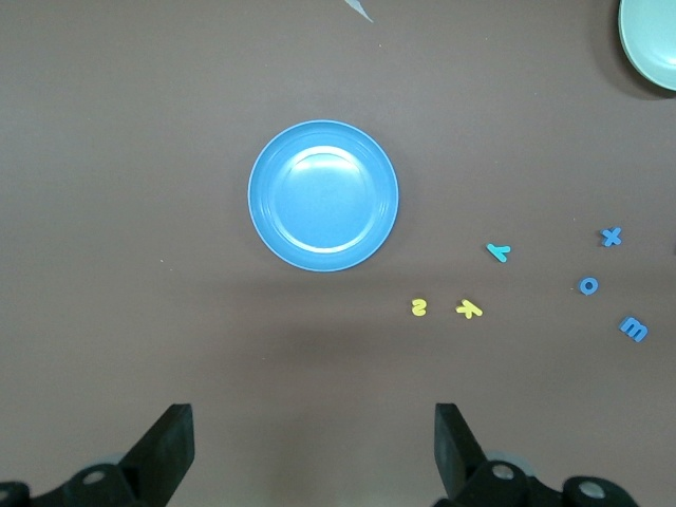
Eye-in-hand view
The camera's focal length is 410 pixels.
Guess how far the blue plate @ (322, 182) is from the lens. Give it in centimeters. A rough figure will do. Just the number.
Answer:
55
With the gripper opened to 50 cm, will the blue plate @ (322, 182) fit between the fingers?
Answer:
Yes.
